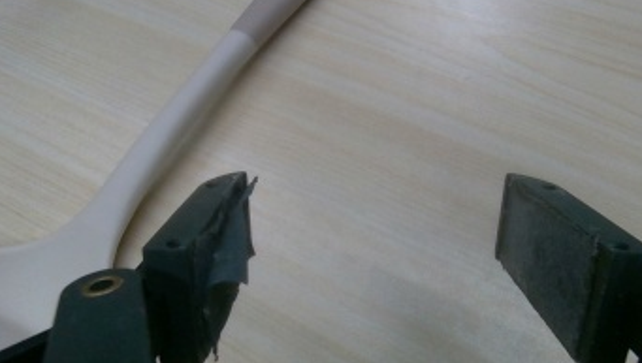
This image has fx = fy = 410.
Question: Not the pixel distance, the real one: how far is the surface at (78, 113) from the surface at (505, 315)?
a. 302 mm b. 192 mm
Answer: b

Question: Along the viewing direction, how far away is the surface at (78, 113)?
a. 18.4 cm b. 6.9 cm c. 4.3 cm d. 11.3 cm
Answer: a

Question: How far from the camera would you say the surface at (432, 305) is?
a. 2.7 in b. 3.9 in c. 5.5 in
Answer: c

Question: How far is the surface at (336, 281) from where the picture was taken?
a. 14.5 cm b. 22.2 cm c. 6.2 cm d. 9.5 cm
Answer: a

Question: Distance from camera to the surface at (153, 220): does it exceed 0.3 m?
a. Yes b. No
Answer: b

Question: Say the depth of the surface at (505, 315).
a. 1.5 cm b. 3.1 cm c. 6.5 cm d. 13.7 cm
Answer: d

